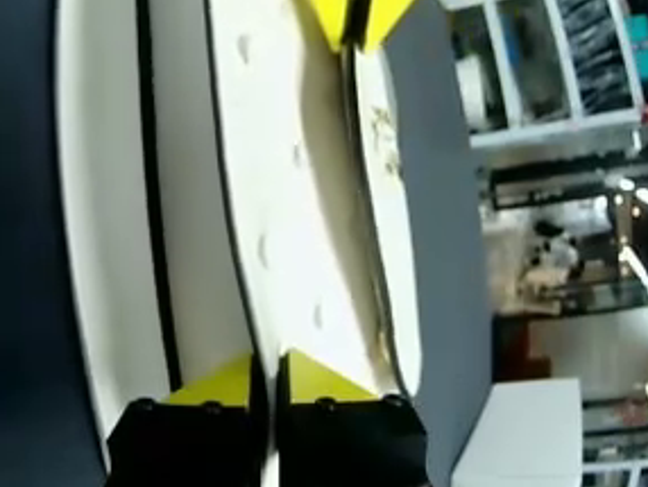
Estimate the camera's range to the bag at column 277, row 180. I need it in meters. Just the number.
0.11
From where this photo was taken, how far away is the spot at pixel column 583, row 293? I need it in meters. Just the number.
4.00
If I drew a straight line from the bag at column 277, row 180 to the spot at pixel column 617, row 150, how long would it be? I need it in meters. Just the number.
2.84
